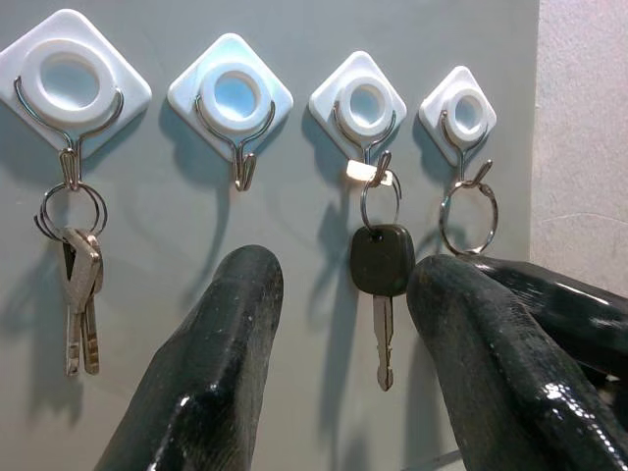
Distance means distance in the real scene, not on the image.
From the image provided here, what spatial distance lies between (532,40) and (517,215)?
10.2cm

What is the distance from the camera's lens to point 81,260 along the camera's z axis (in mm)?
138

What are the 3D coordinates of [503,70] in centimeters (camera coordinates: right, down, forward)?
(10.4, -9.2, 22.2)

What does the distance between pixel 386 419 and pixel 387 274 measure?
8.7cm

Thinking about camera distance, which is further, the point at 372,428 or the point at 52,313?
the point at 372,428

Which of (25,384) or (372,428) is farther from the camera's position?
(372,428)

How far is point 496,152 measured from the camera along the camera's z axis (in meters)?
0.224

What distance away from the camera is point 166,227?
0.155 metres

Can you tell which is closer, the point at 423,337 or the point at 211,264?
the point at 423,337

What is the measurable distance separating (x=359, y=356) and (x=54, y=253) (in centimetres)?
13.8

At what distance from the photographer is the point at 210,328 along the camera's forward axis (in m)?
0.066

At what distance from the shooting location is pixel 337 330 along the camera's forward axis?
191mm

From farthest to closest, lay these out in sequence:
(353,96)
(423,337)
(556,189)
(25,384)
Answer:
1. (556,189)
2. (353,96)
3. (25,384)
4. (423,337)

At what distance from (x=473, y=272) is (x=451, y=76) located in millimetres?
150

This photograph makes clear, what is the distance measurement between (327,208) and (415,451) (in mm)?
144

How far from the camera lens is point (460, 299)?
0.256 feet

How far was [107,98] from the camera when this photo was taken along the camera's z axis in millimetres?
137

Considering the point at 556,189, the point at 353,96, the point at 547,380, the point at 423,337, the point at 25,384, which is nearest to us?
the point at 547,380

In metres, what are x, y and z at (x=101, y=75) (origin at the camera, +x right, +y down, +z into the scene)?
(-0.074, -0.055, 0.136)

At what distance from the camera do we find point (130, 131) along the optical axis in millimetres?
146

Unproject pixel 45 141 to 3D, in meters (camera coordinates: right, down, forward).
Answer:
(-0.093, -0.032, 0.136)

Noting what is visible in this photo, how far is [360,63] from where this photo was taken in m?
0.180

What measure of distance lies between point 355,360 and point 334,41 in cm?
15.0
